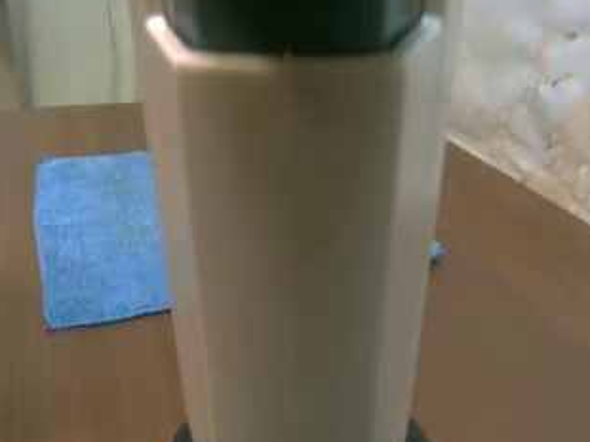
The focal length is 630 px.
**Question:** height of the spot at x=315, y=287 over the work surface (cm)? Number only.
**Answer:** 22.8

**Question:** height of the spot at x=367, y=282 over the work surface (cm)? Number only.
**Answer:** 22.8

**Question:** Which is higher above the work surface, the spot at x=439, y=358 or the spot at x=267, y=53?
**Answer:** spot at x=267, y=53

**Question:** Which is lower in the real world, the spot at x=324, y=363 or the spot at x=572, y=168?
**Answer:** spot at x=572, y=168

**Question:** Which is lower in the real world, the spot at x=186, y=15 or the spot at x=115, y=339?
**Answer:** spot at x=115, y=339

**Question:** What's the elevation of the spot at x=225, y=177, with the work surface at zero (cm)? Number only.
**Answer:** 23.8

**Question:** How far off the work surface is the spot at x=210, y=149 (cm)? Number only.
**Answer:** 24.0

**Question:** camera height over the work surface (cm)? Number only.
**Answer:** 25.7

